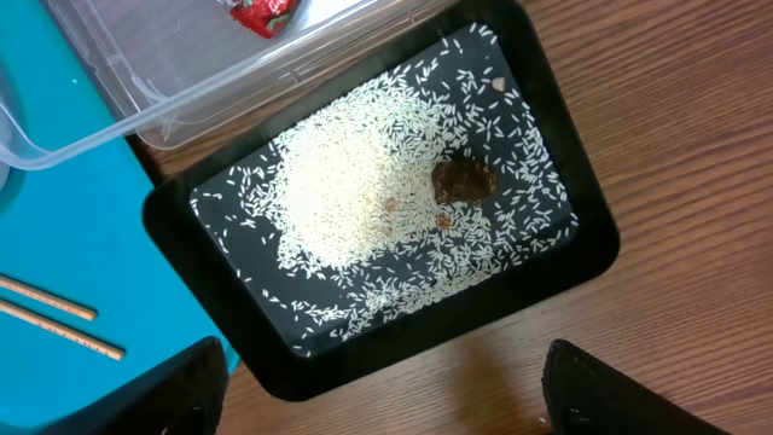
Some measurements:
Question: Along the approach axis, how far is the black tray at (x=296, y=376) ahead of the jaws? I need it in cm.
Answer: Around 16.2 cm

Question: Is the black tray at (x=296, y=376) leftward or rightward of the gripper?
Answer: Left

